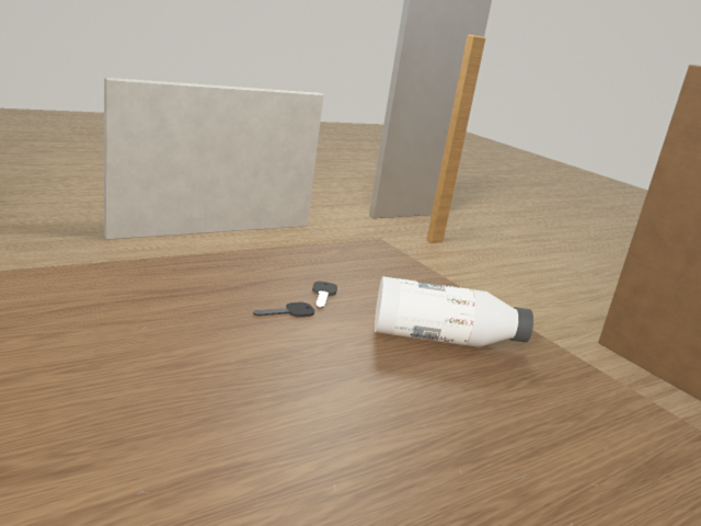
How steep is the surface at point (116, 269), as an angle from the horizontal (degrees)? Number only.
0
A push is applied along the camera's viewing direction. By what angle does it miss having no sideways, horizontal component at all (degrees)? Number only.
69
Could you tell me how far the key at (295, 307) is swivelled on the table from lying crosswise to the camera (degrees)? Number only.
26
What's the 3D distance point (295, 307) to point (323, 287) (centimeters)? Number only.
5.6
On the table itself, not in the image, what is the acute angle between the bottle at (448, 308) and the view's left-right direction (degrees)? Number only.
2
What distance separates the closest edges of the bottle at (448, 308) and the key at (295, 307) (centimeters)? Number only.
5.5
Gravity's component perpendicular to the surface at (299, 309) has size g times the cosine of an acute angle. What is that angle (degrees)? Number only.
2
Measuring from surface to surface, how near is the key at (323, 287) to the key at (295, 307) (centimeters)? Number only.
0.6
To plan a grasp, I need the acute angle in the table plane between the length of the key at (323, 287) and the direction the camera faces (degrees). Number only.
2
